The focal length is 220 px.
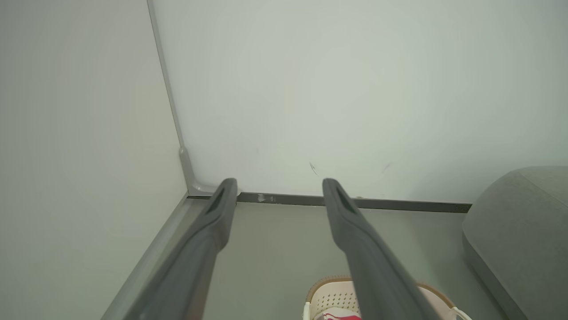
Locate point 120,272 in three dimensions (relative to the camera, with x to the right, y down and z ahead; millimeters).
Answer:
(-399, 250, 507)

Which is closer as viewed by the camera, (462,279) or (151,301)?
(151,301)

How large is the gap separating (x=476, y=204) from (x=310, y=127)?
1.788 feet

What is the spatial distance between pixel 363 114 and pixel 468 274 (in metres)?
0.603

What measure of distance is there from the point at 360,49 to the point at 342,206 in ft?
2.257

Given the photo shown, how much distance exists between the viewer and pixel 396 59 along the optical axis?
62.8 cm

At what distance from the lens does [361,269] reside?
0.065 meters

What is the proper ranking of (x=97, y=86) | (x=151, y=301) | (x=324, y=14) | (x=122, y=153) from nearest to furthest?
(x=151, y=301), (x=97, y=86), (x=122, y=153), (x=324, y=14)

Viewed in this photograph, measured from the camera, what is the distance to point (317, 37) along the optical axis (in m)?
0.620

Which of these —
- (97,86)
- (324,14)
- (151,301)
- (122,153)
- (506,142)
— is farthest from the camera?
(506,142)

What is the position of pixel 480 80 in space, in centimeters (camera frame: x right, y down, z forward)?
(60.4, -27.6, 63.0)

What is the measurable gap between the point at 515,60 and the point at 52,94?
44.72 inches

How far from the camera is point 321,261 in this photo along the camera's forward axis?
67.8 centimetres

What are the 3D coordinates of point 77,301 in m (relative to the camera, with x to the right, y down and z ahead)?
(-0.404, 0.258, 0.395)

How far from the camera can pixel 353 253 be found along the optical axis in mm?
71

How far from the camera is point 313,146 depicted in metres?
0.783

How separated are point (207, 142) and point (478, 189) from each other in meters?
1.067

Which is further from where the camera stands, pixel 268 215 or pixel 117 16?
pixel 268 215

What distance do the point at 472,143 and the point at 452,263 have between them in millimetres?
417

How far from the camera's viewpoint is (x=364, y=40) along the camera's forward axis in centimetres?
61.3

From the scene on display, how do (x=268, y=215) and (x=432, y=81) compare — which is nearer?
(x=432, y=81)

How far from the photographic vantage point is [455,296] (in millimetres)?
580

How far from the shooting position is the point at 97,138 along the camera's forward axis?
0.444 metres
